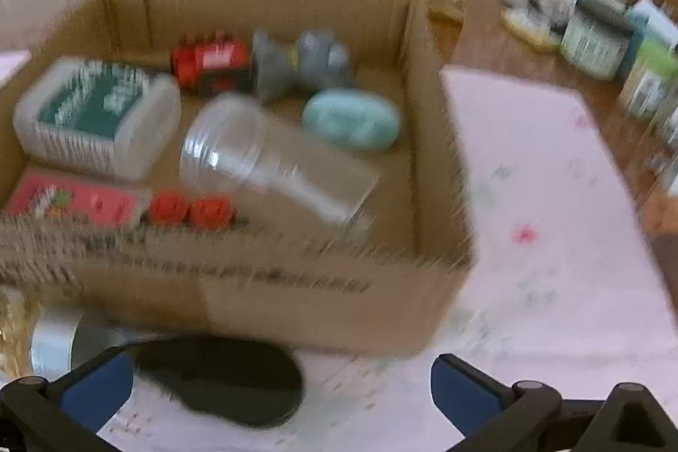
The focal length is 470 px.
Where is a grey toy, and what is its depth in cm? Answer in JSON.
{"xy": [315, 65], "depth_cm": 27.9}
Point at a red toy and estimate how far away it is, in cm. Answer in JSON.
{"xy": [214, 65], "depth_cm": 28.6}
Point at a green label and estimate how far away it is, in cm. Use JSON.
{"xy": [100, 93], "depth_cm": 23.2}
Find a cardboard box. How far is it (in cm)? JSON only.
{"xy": [380, 296], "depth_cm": 16.4}
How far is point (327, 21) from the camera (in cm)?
32.0
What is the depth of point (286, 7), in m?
0.315
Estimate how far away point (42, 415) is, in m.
0.072
